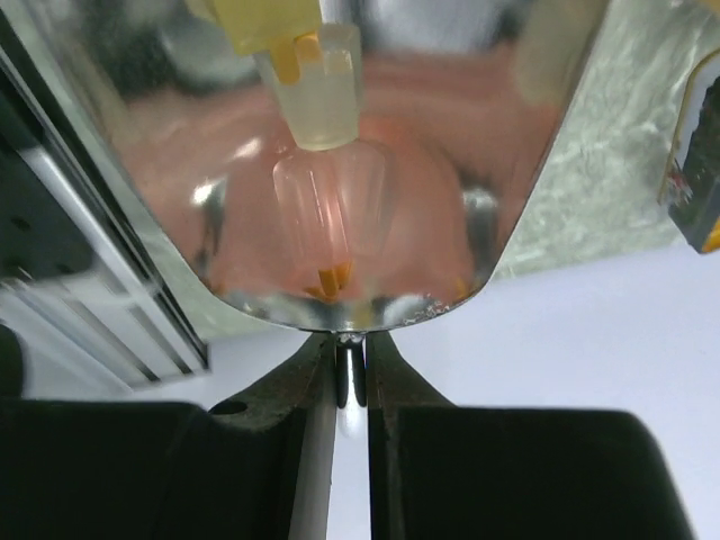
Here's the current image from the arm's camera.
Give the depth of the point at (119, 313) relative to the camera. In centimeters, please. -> Approximately 30.0 cm.
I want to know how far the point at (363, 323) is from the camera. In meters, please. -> Approximately 0.095 m.
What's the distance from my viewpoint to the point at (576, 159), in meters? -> Approximately 0.293 m.
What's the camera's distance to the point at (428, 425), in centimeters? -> Approximately 3.4 cm.
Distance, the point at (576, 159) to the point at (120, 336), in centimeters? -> Approximately 34.8 cm.
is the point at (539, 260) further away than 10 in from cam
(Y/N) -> Y.
